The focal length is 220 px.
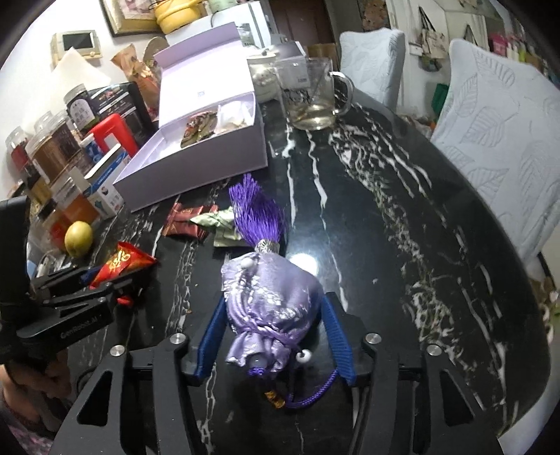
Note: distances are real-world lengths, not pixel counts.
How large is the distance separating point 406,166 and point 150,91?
580 millimetres

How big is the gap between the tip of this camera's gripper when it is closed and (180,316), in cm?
8.5

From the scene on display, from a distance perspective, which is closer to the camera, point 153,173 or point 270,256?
point 270,256

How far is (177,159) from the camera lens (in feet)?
0.768

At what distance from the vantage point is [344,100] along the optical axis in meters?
0.382

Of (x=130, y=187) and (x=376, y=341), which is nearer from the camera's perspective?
(x=376, y=341)

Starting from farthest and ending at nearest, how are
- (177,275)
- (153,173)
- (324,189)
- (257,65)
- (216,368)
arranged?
1. (257,65)
2. (153,173)
3. (324,189)
4. (177,275)
5. (216,368)

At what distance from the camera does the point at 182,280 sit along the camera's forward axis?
0.176 meters

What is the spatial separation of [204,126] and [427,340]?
0.419 meters

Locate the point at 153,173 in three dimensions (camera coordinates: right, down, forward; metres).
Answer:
(-0.161, -0.086, 0.242)

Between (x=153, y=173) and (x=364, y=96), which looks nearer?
(x=153, y=173)

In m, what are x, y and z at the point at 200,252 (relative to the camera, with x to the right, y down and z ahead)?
(-0.070, 0.013, 0.192)

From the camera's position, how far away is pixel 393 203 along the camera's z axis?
0.174m

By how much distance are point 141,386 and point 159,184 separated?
243 millimetres

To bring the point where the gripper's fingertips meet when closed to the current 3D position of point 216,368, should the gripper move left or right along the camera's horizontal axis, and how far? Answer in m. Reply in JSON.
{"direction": "left", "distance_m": 0.041}

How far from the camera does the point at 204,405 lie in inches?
4.09

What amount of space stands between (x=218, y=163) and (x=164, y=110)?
306 mm

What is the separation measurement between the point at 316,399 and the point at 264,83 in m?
0.567

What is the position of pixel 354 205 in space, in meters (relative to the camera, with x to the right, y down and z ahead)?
(0.070, -0.030, 0.183)

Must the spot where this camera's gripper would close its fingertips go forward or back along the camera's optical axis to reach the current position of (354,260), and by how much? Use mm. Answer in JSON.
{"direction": "forward", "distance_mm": 20}

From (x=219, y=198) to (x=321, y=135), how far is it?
0.174 m

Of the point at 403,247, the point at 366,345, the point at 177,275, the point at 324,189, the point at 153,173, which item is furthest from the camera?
the point at 153,173

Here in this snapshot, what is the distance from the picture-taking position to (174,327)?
0.147 meters

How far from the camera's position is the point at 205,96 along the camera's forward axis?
1.208 ft

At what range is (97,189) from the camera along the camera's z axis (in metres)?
0.259

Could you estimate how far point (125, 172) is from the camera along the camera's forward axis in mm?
272

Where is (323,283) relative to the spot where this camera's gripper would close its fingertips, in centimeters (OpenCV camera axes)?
(3.2, -0.6, 1.5)
